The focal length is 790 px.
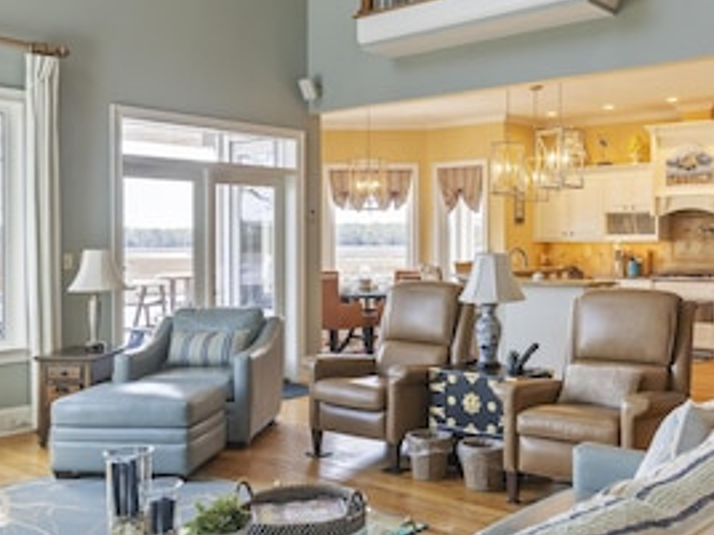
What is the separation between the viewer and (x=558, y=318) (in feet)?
20.4

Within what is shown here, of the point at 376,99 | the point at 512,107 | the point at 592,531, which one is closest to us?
the point at 592,531

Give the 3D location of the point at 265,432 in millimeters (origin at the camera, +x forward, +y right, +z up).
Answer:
(5470, -602, -1118)

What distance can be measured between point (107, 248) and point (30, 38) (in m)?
1.59

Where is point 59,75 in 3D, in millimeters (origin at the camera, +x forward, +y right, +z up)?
(5818, -2102, 1380)

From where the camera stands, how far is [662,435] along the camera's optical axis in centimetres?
221

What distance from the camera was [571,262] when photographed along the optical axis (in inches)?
402

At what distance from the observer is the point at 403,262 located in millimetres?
10960

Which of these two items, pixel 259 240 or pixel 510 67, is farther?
pixel 259 240

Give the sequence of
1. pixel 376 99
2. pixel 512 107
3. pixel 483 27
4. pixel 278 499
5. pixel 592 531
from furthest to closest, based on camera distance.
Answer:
pixel 512 107 → pixel 376 99 → pixel 483 27 → pixel 278 499 → pixel 592 531

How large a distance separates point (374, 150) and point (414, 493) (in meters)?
7.21

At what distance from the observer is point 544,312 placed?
20.6ft

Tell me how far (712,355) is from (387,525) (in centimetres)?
698

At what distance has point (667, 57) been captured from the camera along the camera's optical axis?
5166 mm

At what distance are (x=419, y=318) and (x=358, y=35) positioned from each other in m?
2.86

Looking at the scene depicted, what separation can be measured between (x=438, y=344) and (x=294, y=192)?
10.1 feet

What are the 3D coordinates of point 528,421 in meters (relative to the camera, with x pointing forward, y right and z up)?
(3.80, 0.85, -0.75)

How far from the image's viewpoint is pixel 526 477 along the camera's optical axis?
4193 mm

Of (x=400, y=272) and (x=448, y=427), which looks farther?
(x=400, y=272)

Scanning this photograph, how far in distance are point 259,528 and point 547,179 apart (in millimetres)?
6882

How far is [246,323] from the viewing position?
5353 mm

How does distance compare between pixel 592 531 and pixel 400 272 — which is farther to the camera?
pixel 400 272

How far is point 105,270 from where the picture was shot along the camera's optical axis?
18.4 feet
